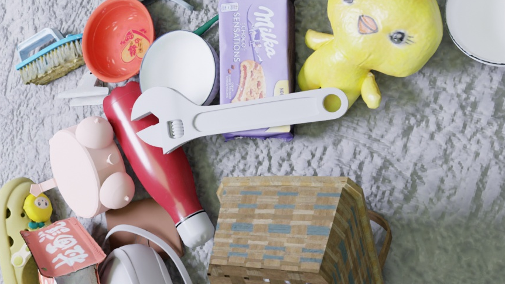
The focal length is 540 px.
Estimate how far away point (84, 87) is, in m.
0.814
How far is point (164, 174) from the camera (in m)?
0.693
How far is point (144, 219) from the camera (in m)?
0.756
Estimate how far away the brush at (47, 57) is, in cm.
86.5
